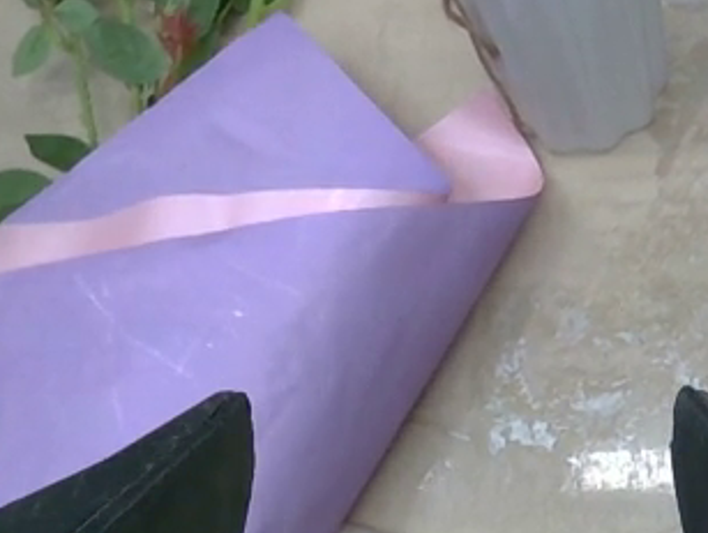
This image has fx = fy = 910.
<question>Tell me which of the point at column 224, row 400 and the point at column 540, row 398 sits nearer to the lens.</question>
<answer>Checking the point at column 224, row 400 against the point at column 540, row 398, the one with less depth is the point at column 224, row 400.</answer>
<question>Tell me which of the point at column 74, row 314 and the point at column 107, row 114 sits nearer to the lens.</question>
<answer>Checking the point at column 74, row 314 against the point at column 107, row 114, the one with less depth is the point at column 74, row 314.</answer>
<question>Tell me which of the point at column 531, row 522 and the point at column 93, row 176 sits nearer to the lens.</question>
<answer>Checking the point at column 531, row 522 against the point at column 93, row 176, the one with less depth is the point at column 531, row 522.</answer>
